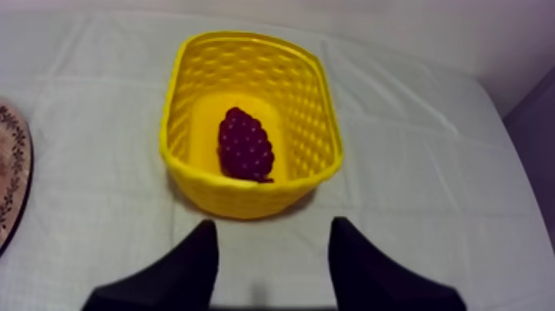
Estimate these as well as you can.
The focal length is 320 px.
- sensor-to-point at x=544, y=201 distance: 63.7 centimetres
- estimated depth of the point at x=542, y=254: 45.0 centimetres
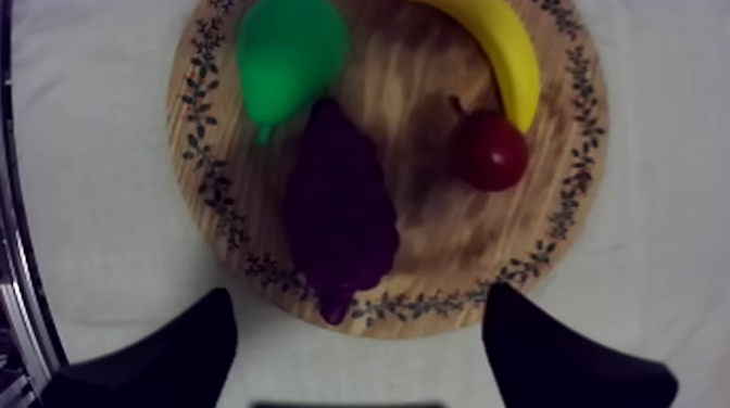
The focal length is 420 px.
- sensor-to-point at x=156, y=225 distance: 25.3 centimetres
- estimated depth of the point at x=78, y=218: 24.3 centimetres
